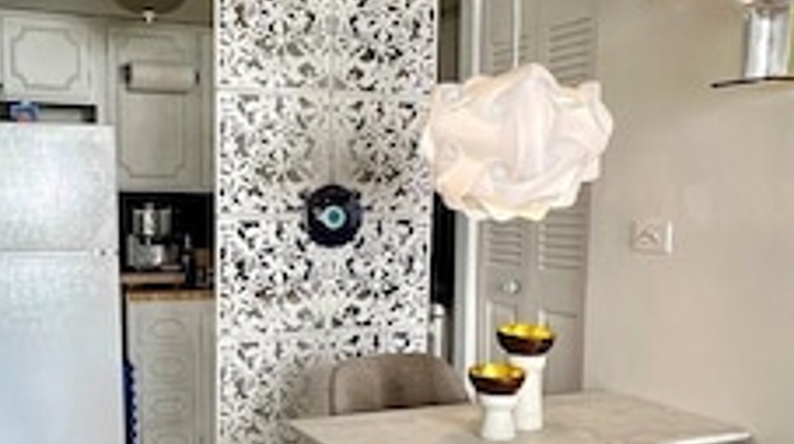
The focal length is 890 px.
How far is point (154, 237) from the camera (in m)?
4.328
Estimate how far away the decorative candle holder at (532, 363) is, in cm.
210.2
